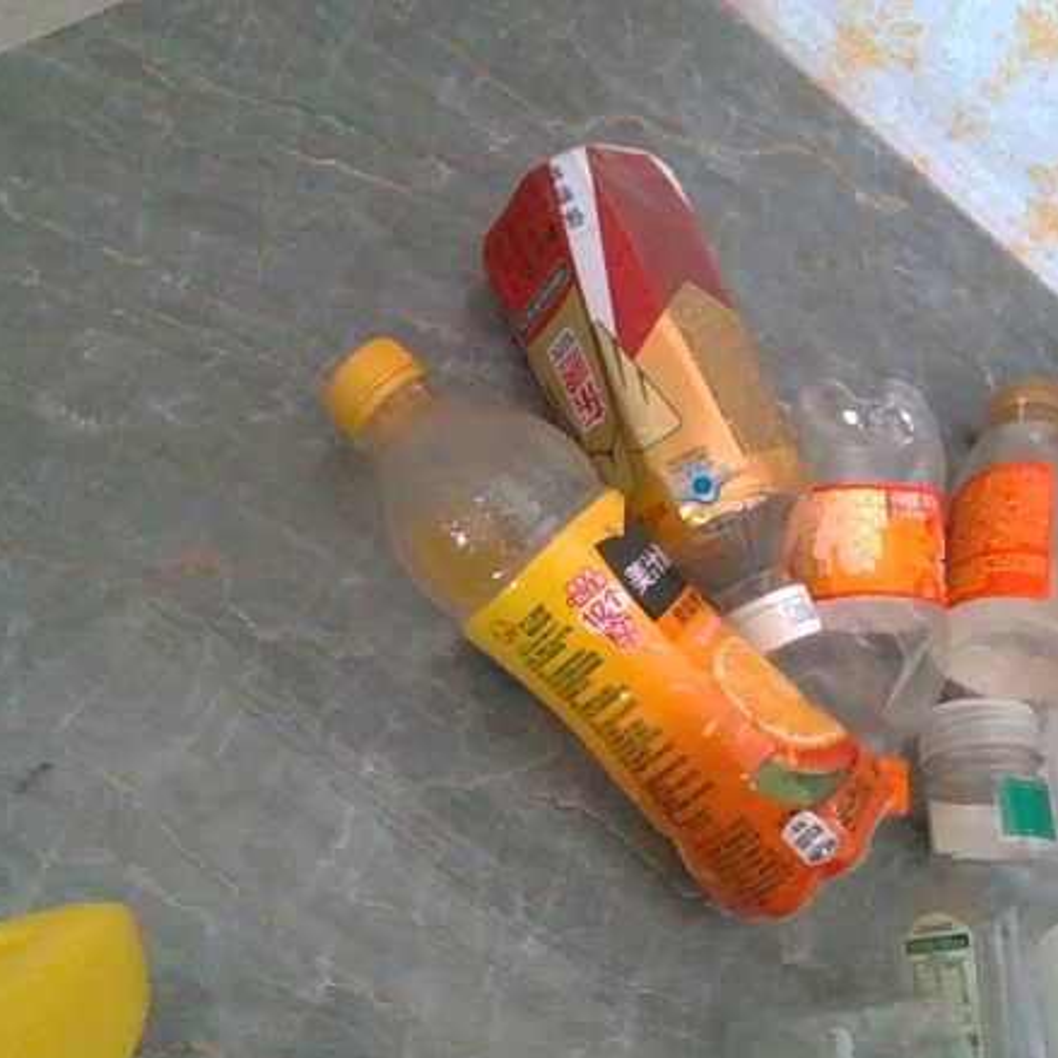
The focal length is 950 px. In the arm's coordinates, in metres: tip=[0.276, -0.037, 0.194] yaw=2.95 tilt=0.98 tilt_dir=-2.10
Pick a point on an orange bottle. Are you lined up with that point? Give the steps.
Orange bottle: pixel (630, 688)
Where the gripper would land if lowered vertically: (298, 997)
Offset right in the image ≈ 0.070 m
Offset up in the image ≈ 0.078 m
Image right, in the arm's axes = (cos(yaw), sin(yaw)) = (cos(2.95), sin(2.95)) = (-0.982, 0.190)
Image up, in the arm's axes = (-sin(yaw), cos(yaw)) = (-0.190, -0.982)
Move = offset right × image right + offset up × image up = 0.070 × (-0.982, 0.190) + 0.078 × (-0.190, -0.982) = (-0.084, -0.063) m
New position = tip + move = (0.276, -0.037) + (-0.084, -0.063) = (0.192, -0.100) m
Length of the move = √((-0.084)² + (-0.063)²) = 0.105 m
Lined up (within 0.02 m)? 0.105 ≥ 0.02, so no
